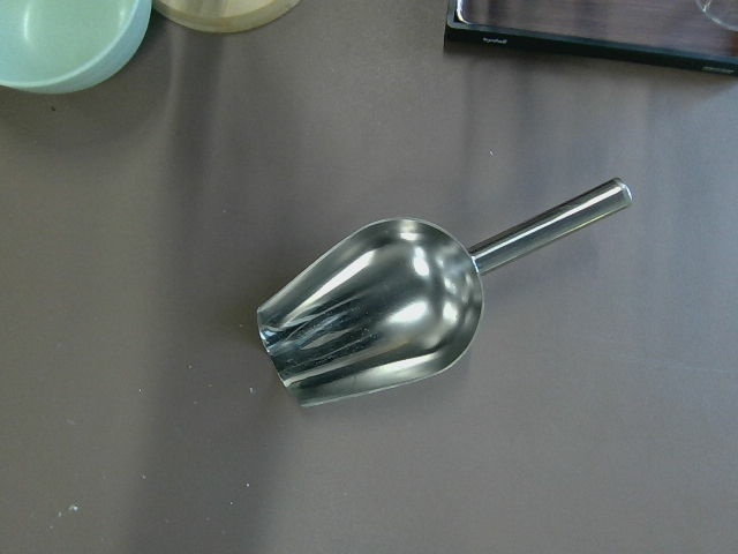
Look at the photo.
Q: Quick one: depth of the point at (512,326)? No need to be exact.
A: 14 inches.
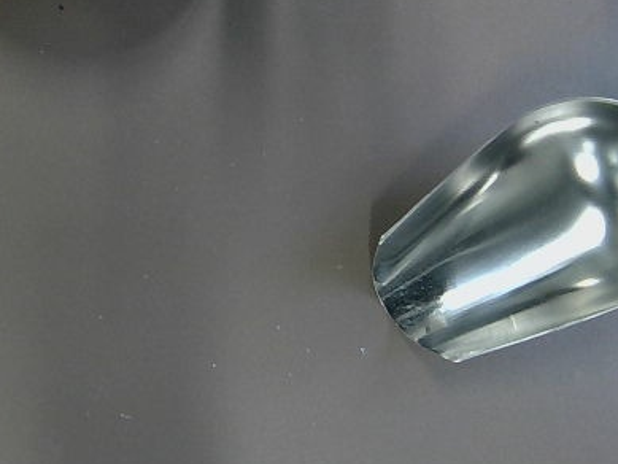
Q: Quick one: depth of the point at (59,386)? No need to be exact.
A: 14 inches.
